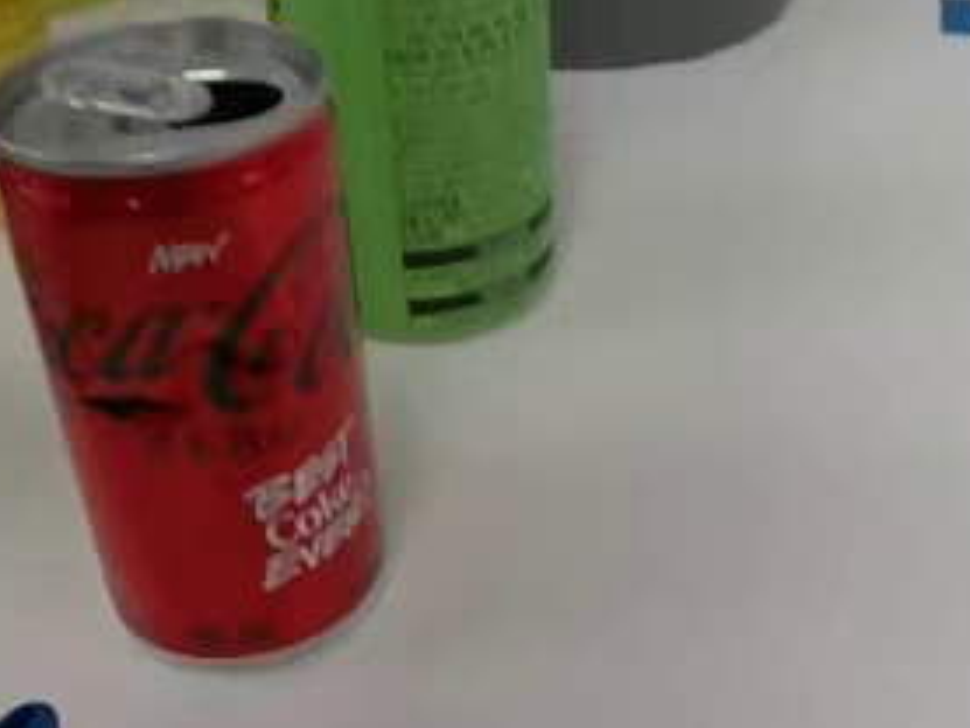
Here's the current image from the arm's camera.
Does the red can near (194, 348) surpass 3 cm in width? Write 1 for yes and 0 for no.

1

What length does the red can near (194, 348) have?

11.2 cm

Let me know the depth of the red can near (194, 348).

20.7 cm

